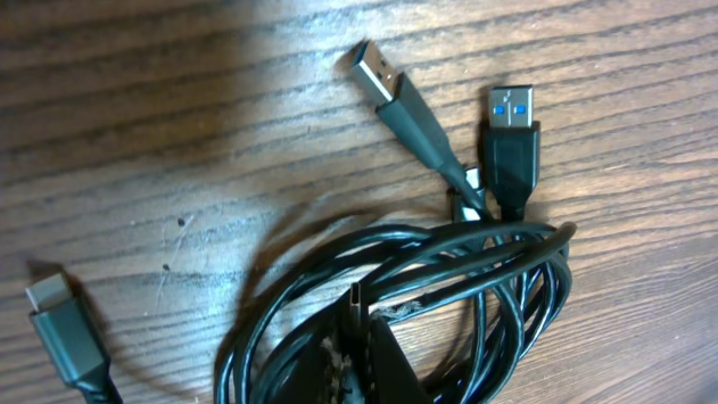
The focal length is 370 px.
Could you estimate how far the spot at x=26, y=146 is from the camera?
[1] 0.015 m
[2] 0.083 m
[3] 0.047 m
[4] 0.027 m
2
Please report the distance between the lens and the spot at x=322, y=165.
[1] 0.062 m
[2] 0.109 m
2
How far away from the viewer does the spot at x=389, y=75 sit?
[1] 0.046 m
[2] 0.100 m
2
